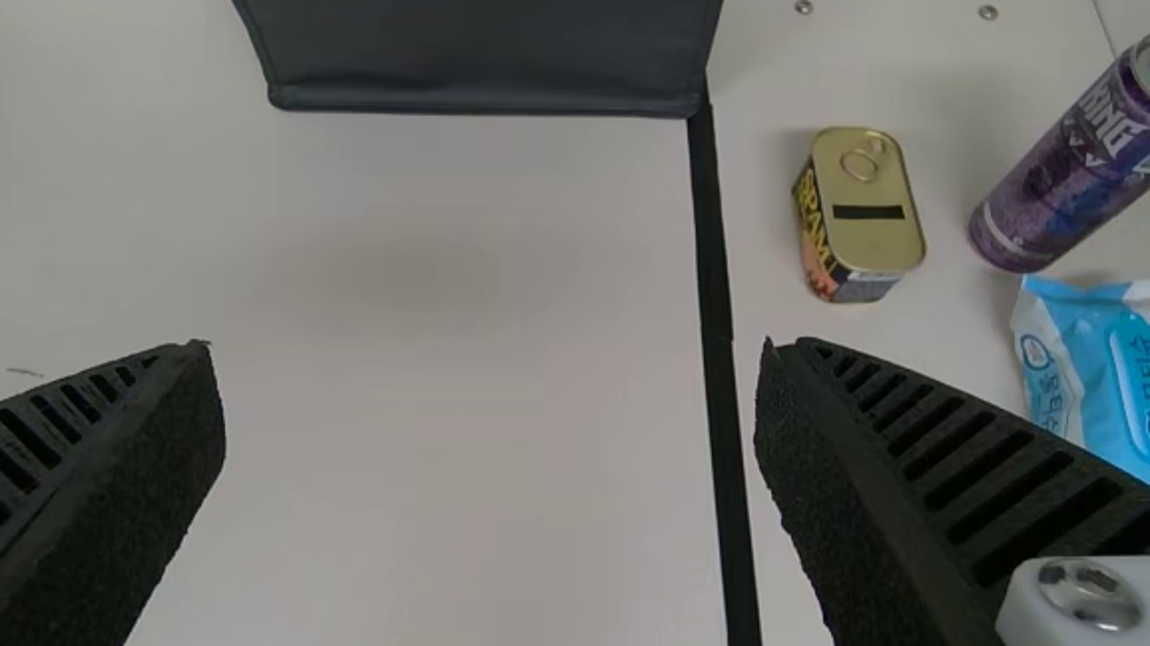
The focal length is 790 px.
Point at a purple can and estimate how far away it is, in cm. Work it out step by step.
Pixel: (1083, 164)
Edges: (1058, 120), (1137, 198)
Size in pixels = √((1137 - 1058)² + (198 - 120)²) = 111 px
Real size ≈ 5.7 cm
Depth = focal length × real size / size in pixels = 790 × 5.7 / 111 = 40.6 cm
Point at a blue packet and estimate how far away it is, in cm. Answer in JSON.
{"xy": [1113, 375], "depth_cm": 40.6}
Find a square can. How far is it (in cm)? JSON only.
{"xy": [862, 216], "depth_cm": 45.5}
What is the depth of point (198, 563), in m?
0.414
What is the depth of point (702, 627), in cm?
40.4
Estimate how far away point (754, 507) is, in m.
0.430
